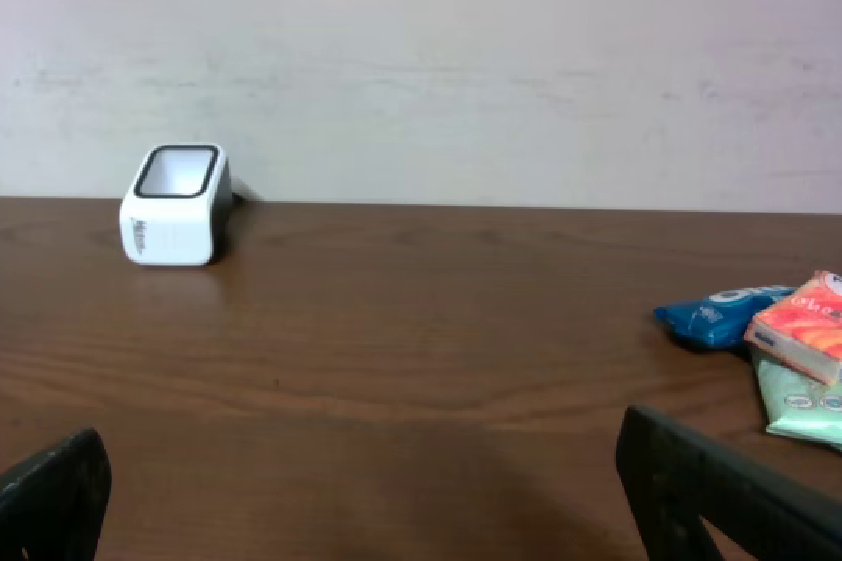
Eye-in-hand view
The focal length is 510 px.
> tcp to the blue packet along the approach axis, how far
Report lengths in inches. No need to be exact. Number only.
10
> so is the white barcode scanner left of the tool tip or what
Yep.
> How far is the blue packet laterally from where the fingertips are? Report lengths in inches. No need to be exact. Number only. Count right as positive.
+10
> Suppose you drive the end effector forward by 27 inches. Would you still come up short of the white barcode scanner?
Nope.
